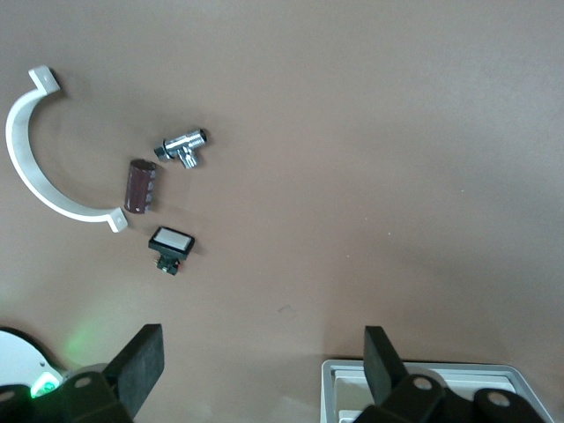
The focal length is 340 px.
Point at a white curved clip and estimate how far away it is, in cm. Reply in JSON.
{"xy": [32, 175], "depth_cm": 41.9}
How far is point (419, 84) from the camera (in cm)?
34.7
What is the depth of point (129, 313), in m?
0.523
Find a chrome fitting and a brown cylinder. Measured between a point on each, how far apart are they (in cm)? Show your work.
Chrome fitting: pixel (182, 146), depth ≈ 37.8 cm
Brown cylinder: pixel (142, 185), depth ≈ 40.0 cm
Difference across the image ≈ 6.8 cm
Depth difference = 40.0 - 37.8 = 2.2 cm
Total distance = sqrt(difference across the image^2 + depth difference^2) = sqrt(6.8^2 + 2.2^2) = 7.1 cm
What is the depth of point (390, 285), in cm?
45.7
